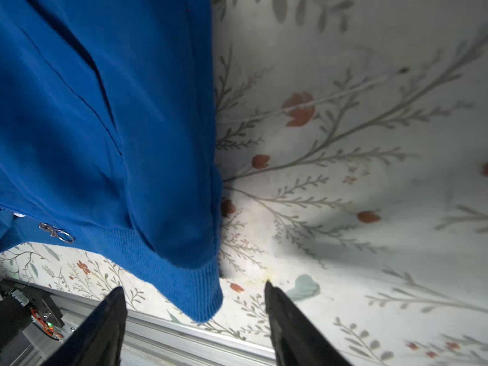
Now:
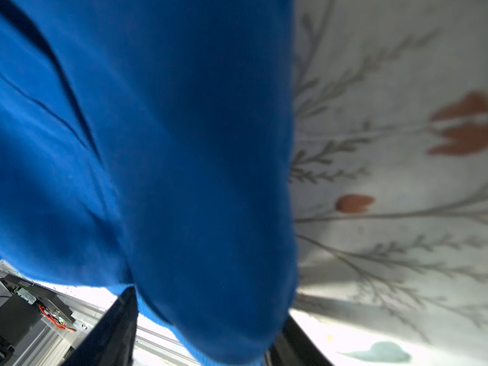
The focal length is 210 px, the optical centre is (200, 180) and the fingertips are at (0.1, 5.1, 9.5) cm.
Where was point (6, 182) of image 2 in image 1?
[49, 150]
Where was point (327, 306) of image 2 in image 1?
[262, 249]
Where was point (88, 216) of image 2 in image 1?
[100, 175]
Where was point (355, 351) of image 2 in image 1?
[287, 291]
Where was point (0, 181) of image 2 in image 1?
[45, 150]
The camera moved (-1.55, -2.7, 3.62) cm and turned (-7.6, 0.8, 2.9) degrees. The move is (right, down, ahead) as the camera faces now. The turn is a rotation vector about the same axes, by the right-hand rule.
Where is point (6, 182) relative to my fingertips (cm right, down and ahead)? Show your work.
Match in image 1: (49, 150)
Lens distortion: small
Without the rotation = (49, 150) rotated by (7.6, -0.8, -2.9) degrees = (38, 129)
Disparity in y = 129 - 182 = -53 px
Pixels from centre = 129 - 180 = -51 px
Depth = (focal length * move down - pixels from centre * move ahead) / disparity = (210 * (-2.7) - (-51) * 3.62) / (-53) = (-567 - (-184.62)) / (-53) = -382.38 / (-53) = 7.2 cm
Right of the camera = (x - centre x) * depth / focal length = (6 - 200) * 7.2 / 210 = -6.7 cm
Down from the camera = (y - centre y) * depth / focal length = (182 - 180) * 7.2 / 210 = 0.1 cm
Offset = (right, down, depth) - fingertips = (-6.7, 0.1, 7.2) - (0.1, 5.1, 9.5) = (-6.8, -5.0, -2.3) cm
Would the fingertips close on that exact spot? no
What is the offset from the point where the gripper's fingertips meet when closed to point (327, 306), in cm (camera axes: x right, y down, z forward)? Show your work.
Match in image 1: (262, 249)
Lens distortion: small
Without the rotation = (262, 249) rotated by (7.6, -0.8, -2.9) degrees = (259, 216)
Disparity in y = 216 - 306 = -90 px
Pixels from centre = 216 - 180 = 36 px
Depth = (focal length * move down - pixels from centre * move ahead) / disparity = (210 * (-2.7) - 36 * 3.62) / (-90) = (-567 - 130.32) / (-90) = -697.32 / (-90) = 7.7 cm
Right of the camera ~ 4.7 cm
Down from the camera ~ 4.4 cm
Offset = (right, down, depth) - fingertips = (4.7, 4.4, 7.7) - (0.1, 5.1, 9.5) = (4.6, -0.7, -1.8) cm
Would the fingertips close on that exact spot? maybe
